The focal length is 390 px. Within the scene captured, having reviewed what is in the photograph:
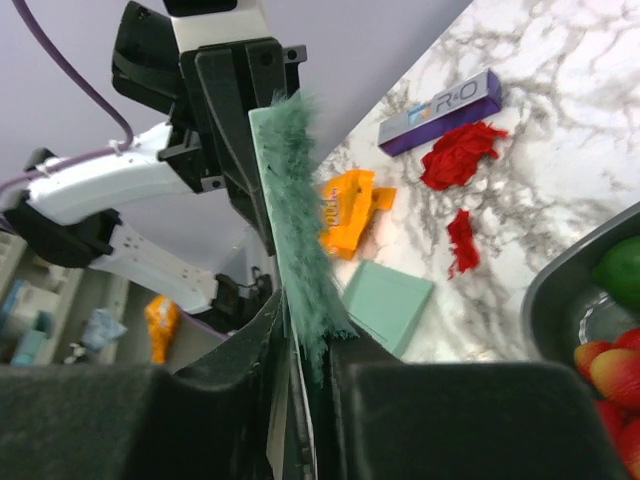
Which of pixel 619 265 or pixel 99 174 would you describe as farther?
pixel 99 174

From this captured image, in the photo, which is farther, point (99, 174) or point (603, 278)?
point (99, 174)

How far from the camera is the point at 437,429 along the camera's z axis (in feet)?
0.12

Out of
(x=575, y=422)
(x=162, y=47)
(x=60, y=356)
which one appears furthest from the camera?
(x=60, y=356)

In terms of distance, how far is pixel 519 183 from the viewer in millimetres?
463

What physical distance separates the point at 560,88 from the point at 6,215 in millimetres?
657

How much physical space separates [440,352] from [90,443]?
466 millimetres

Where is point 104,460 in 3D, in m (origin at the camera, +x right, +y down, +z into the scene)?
(-0.018, 0.018, 0.033)

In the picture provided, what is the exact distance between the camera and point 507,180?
1.563 ft

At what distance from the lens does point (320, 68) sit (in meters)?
0.72

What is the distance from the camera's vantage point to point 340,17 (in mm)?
668

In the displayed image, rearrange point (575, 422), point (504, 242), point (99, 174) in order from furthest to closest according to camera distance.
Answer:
point (504, 242) > point (99, 174) > point (575, 422)

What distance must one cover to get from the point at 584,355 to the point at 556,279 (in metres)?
0.07

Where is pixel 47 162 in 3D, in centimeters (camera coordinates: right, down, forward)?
(-30.7, -8.9, 43.3)

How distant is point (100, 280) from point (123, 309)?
1.006 feet

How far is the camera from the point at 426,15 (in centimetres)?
68.8

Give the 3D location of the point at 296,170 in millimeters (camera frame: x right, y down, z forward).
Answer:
(-8, -22, 120)

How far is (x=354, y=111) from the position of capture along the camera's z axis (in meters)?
0.79

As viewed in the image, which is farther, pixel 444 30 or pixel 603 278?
pixel 444 30

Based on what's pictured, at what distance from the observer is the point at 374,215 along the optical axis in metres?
0.64

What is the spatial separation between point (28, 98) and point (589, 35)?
2.811ft

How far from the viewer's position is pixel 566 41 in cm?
48.7

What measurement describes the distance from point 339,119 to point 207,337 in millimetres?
591
